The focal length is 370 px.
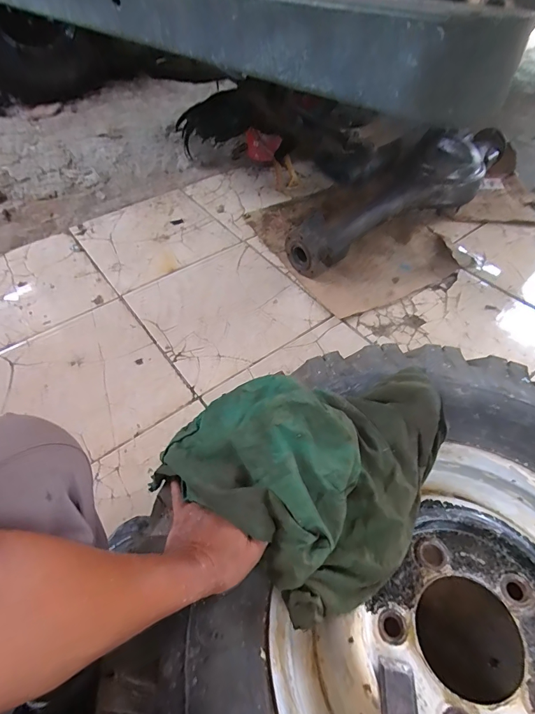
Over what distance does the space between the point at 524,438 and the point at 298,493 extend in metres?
0.337

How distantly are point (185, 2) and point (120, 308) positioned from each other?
63.6 cm

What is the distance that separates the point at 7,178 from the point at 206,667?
1.728 metres

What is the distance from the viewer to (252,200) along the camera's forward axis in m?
1.271

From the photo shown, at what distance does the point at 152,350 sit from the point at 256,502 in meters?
0.560

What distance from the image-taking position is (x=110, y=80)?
195.4 centimetres

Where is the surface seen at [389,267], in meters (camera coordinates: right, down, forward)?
(0.343, -0.251, 1.049)

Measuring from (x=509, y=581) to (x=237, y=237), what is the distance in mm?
1018

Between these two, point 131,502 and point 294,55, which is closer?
point 294,55

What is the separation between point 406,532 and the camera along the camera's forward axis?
1.456 ft

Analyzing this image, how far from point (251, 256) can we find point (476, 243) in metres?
0.675

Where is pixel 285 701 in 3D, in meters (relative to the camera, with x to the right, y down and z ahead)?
(0.018, 0.342, 0.371)

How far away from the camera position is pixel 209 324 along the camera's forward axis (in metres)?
0.926

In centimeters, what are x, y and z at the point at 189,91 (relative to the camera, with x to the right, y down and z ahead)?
(-40.7, -138.5, 194.9)

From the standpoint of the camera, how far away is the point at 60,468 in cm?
27.3

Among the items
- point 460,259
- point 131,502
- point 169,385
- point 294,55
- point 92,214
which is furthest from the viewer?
point 92,214

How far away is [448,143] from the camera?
3.800 feet

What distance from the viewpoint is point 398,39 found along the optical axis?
16.75 inches

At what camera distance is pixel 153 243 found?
112.9cm

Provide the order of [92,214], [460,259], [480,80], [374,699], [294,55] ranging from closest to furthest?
[374,699], [480,80], [294,55], [460,259], [92,214]

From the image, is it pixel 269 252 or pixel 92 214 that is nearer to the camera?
pixel 269 252

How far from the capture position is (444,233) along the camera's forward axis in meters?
1.141

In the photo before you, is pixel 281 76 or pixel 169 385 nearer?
pixel 281 76
